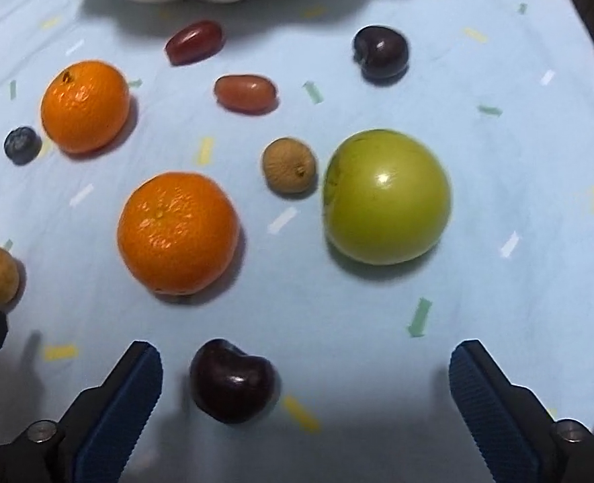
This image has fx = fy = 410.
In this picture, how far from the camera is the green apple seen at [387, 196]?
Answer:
13.0 cm
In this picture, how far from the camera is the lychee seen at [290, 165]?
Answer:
16.3 cm
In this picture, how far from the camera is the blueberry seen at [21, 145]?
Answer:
18.3 cm
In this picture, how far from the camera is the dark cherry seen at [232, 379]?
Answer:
12.8 cm
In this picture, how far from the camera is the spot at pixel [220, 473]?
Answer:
13.3 cm
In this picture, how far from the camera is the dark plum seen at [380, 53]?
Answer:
18.4 cm
